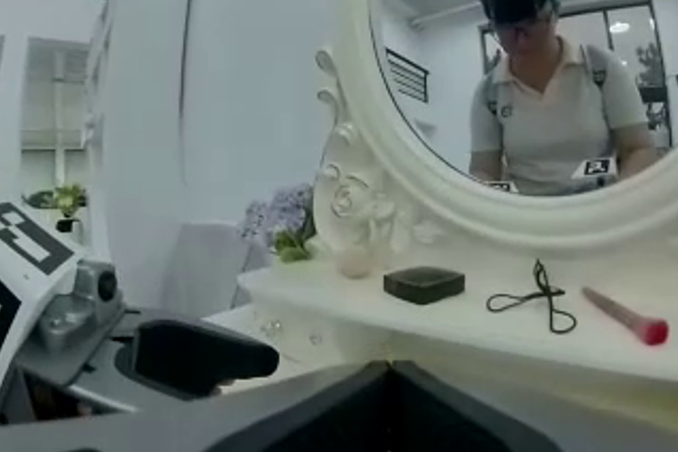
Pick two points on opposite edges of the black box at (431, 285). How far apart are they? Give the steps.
Actual span ≈ 7.8 cm
Edges: (384, 285), (463, 285)
Span in pixels = 463 - 384 = 79 px
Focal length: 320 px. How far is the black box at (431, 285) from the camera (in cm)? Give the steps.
Distance from the camera = focal length * actual span / span in pixels = 320 * 7.8 / 79 = 31.6 cm
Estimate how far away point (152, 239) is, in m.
0.809
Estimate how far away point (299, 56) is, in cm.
51.3
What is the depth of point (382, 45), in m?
0.407
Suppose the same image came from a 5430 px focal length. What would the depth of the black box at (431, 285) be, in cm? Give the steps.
Distance from the camera = focal length * actual span / span in pixels = 5430 * 7.8 / 79 = 536.1 cm
